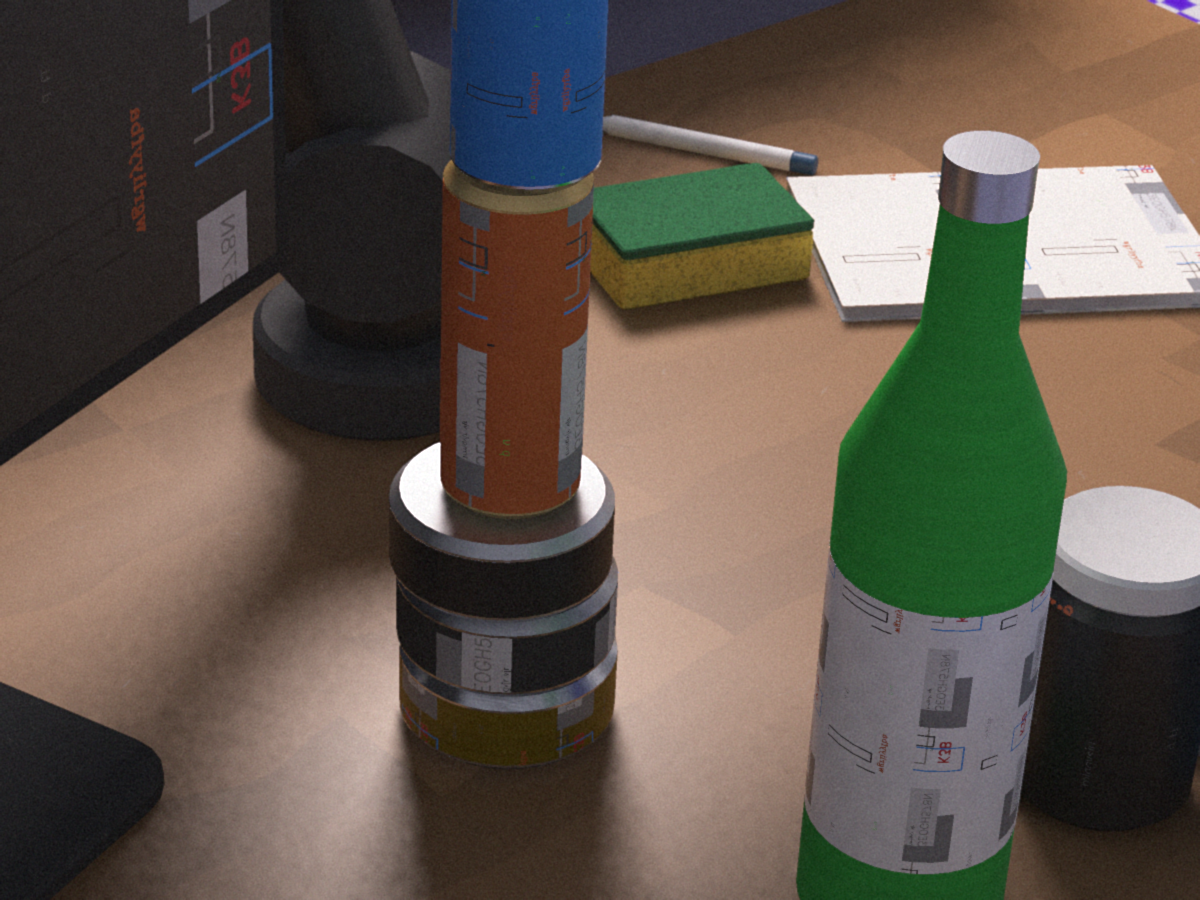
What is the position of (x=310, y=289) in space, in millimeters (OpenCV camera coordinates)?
(-127, -71, 1272)

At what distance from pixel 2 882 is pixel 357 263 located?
0.348 metres

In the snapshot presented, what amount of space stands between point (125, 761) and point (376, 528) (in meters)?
0.195

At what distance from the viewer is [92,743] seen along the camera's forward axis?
109.9cm

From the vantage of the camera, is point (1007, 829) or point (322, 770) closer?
point (1007, 829)

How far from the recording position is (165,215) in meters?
1.114

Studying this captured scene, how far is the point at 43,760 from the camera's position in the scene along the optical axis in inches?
42.88

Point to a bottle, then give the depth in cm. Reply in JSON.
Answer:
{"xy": [938, 572], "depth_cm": 94.1}

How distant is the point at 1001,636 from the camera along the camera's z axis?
95.9 centimetres

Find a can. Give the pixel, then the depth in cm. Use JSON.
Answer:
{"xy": [498, 551], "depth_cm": 105.3}

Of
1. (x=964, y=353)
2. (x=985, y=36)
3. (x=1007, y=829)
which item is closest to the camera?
(x=964, y=353)

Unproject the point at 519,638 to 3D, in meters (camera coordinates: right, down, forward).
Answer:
(-0.030, 0.070, 1.074)

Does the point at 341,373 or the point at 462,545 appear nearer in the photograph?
the point at 462,545

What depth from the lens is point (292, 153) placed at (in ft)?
4.140

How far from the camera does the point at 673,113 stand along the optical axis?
160.0 cm

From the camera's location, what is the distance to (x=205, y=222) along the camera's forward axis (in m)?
1.140

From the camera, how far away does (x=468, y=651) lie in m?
1.079

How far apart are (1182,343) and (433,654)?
0.488 meters

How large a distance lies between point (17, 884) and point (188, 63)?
1.026 ft
